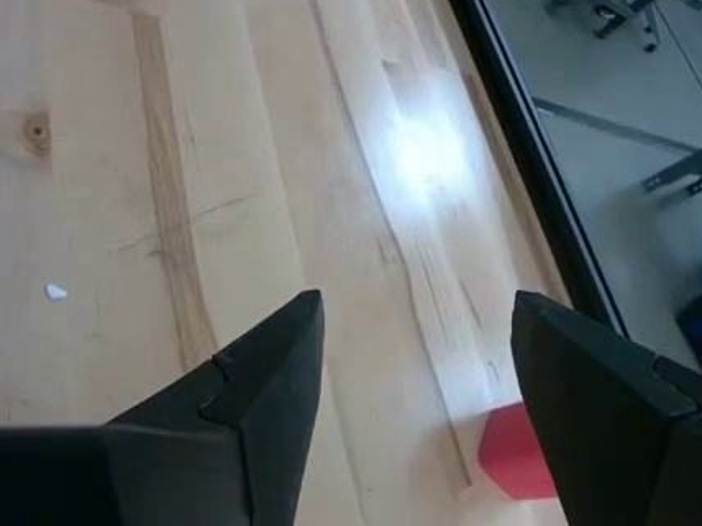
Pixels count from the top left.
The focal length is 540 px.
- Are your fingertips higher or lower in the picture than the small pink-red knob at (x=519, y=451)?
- higher
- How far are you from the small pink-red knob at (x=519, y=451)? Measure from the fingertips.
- 13.8 cm
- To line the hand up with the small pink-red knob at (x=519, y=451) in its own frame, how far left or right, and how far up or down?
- right by 4.7 cm / down by 10.6 cm
